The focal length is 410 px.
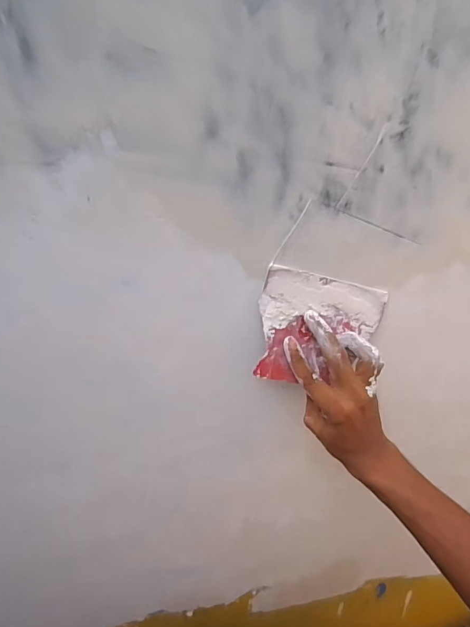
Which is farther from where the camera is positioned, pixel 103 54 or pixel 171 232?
pixel 171 232

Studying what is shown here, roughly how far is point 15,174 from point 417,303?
346 mm

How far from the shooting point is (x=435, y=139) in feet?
1.046

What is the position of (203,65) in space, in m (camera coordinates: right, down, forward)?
(-0.015, -0.149, 0.285)

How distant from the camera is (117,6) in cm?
26.7

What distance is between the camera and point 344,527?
69.1cm

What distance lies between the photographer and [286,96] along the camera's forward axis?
0.976 ft

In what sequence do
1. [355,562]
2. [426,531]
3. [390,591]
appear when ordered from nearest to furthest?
[426,531] → [355,562] → [390,591]

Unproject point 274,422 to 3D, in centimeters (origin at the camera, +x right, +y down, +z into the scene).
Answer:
(4.9, 13.2, 47.8)

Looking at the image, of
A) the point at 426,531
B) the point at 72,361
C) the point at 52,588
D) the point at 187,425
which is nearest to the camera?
the point at 426,531

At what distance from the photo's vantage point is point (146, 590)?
0.681m

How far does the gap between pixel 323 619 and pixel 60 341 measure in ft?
3.185

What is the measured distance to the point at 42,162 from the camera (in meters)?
0.306

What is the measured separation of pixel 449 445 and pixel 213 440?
33.0 cm

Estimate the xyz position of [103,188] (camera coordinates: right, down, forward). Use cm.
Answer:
(-8.7, -8.2, 31.9)

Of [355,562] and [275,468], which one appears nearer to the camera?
[275,468]

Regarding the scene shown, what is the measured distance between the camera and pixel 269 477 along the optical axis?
0.532 m

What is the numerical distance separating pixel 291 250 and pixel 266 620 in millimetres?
997

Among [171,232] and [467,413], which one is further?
[467,413]

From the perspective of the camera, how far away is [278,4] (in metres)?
0.270

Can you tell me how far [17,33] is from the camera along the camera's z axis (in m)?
0.271

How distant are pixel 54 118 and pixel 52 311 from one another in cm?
14.8

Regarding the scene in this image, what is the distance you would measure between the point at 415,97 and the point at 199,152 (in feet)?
0.521
